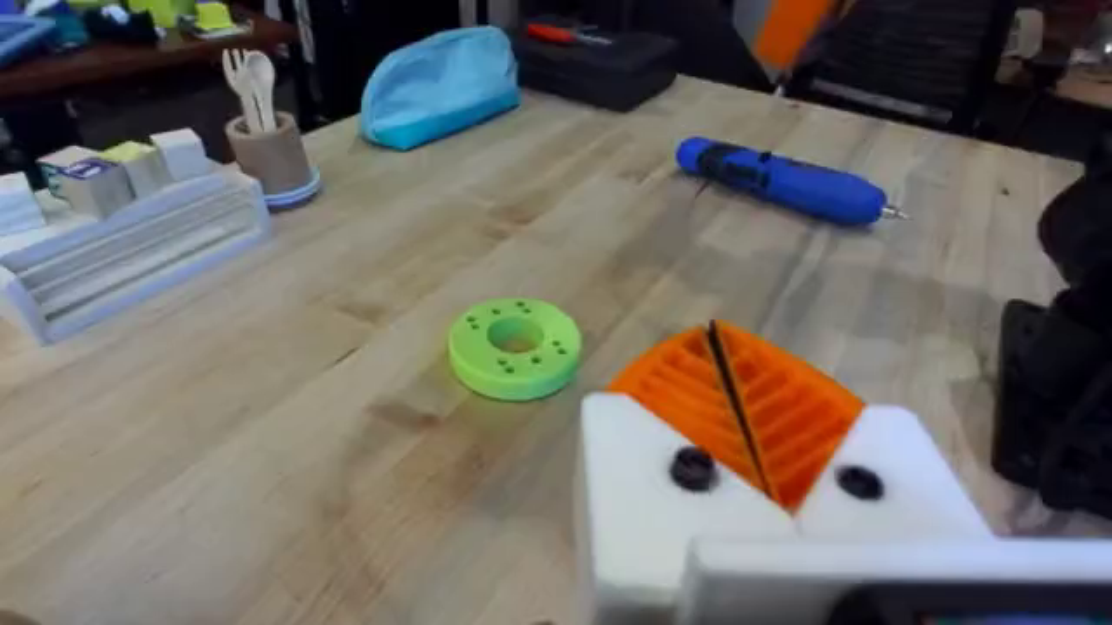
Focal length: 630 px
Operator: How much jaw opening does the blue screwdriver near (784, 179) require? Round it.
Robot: My estimate is 4cm.
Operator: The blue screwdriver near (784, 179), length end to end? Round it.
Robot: around 23cm
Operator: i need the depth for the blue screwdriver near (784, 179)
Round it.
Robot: It's roughly 60cm from the lens.
